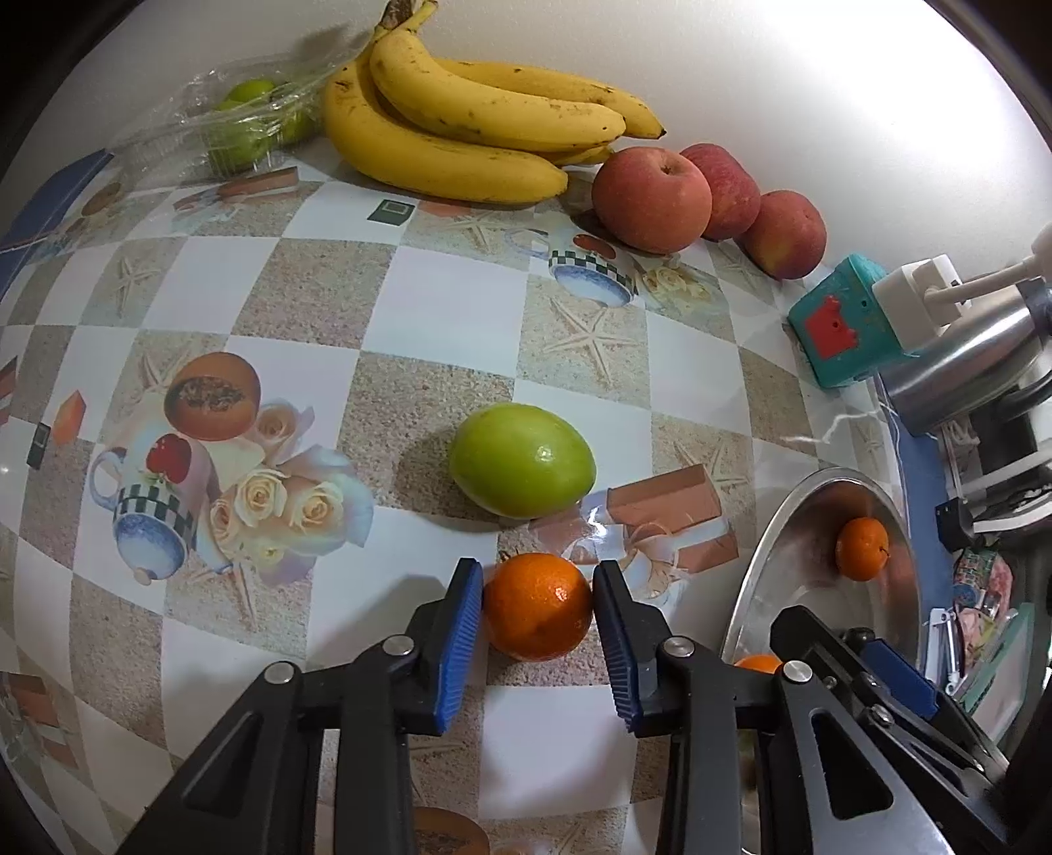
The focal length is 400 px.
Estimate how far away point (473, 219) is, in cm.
19.2
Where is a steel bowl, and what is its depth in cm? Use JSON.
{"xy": [790, 568], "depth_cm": 18.5}
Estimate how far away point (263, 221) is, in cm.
15.4
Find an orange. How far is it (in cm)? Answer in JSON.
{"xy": [538, 598], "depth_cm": 11.4}
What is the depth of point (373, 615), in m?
0.13
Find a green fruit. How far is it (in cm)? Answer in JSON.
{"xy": [520, 461], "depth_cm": 12.5}
